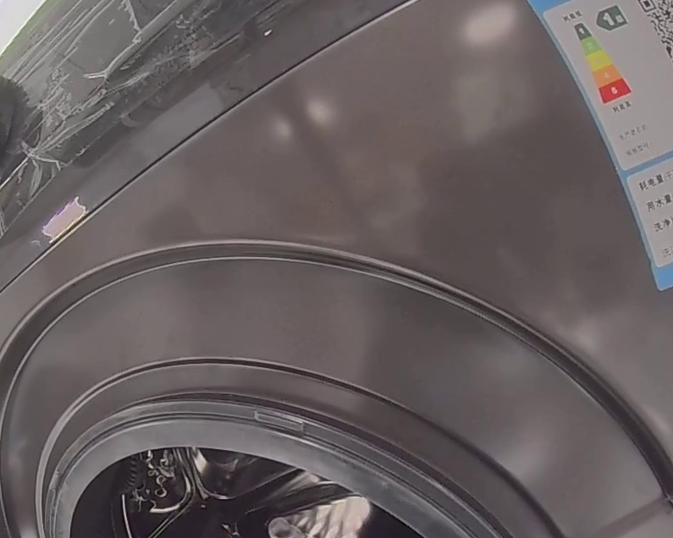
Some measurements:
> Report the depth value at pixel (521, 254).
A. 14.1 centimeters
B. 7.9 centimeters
A.
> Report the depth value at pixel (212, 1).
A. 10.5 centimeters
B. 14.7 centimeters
B.
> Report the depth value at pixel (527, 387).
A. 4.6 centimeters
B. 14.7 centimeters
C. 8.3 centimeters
B.
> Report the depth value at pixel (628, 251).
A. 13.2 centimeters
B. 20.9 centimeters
A.
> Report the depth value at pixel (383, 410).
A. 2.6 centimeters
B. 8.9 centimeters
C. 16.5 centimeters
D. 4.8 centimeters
C.
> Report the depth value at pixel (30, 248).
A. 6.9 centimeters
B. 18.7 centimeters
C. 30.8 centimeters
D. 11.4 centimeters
B.
